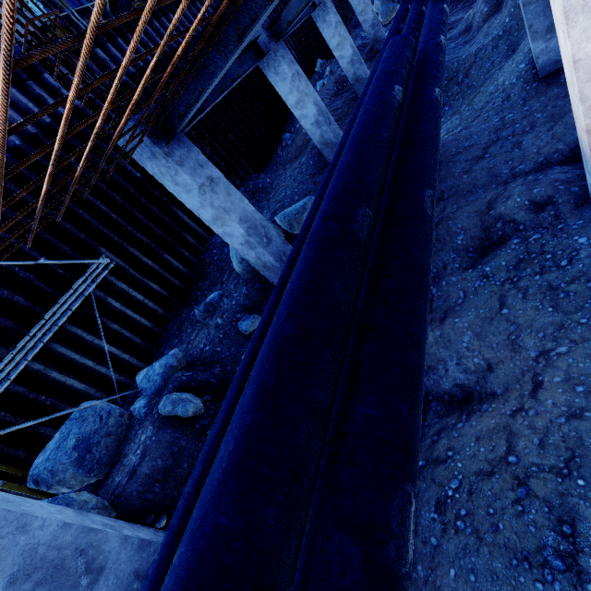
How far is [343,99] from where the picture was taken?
41.4ft

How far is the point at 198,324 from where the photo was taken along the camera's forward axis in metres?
7.68

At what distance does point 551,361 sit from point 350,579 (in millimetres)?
2953

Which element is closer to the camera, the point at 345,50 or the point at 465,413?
the point at 465,413

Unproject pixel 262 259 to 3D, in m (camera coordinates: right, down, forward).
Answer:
(-0.65, -0.71, 5.86)

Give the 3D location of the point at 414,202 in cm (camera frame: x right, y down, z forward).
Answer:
(140, -110, 349)

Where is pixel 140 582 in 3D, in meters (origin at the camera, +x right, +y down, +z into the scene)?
(-1.70, 3.15, 3.24)

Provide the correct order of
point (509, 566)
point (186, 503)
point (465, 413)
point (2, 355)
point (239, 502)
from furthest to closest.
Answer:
point (2, 355), point (465, 413), point (186, 503), point (509, 566), point (239, 502)

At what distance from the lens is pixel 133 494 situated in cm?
441

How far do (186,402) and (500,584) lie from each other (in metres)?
4.52

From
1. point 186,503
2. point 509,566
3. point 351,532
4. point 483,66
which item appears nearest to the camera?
point 351,532

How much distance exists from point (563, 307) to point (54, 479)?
7752mm

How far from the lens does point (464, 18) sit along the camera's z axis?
12.1 metres

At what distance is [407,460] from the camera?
2.01 m

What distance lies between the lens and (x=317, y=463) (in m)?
1.89

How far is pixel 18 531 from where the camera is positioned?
2.69 meters

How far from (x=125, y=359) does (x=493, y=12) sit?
16.2 m

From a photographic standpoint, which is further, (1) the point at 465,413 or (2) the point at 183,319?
(2) the point at 183,319

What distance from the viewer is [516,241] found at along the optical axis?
174 inches

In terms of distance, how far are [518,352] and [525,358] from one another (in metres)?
0.12

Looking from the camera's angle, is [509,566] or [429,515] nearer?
[509,566]

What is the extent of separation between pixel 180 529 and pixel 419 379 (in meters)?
2.50

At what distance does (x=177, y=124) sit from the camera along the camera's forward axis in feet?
14.4
